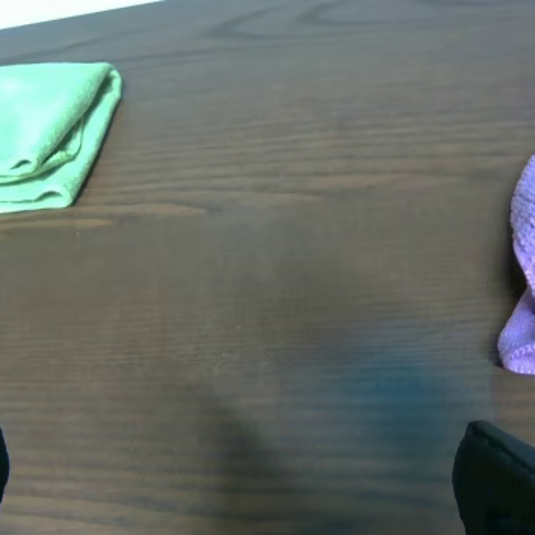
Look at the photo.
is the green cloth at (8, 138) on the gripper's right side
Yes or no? no
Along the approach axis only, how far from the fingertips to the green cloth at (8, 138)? Estimated 29.0 centimeters.
